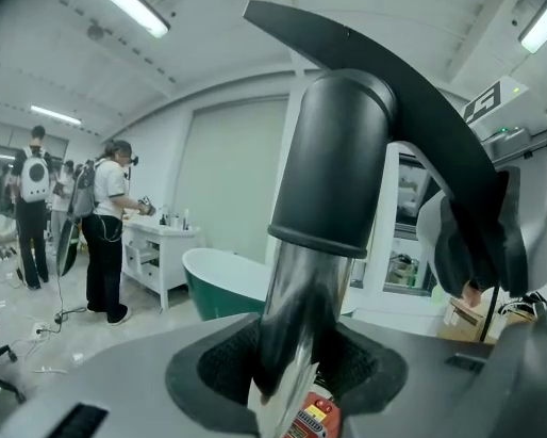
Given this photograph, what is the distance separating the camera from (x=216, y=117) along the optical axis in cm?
209.4

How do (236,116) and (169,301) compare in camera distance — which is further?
(236,116)

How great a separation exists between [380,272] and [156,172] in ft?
10.080

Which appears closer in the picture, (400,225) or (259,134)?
(400,225)

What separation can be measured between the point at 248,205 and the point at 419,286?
210.2cm

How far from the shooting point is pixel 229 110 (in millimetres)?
2038

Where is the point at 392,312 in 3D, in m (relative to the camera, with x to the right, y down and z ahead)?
(1.074, 0.835, 1.095)

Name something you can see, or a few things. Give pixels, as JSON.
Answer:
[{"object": "yellow sticker", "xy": [317, 411]}, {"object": "chrome wand", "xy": [298, 307]}]

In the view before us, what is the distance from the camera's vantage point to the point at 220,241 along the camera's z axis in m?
1.860

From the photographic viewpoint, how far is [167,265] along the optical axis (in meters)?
1.359

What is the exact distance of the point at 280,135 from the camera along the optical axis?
1768 millimetres

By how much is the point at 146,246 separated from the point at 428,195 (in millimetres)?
2966

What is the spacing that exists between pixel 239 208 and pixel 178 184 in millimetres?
1122

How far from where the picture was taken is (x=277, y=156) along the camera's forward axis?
1.752m

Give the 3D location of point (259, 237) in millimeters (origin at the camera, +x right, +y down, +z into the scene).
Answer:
(-156, 194, 1725)

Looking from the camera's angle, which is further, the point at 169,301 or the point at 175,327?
the point at 169,301

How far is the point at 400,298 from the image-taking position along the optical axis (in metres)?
1.163

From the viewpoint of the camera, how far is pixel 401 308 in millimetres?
1073
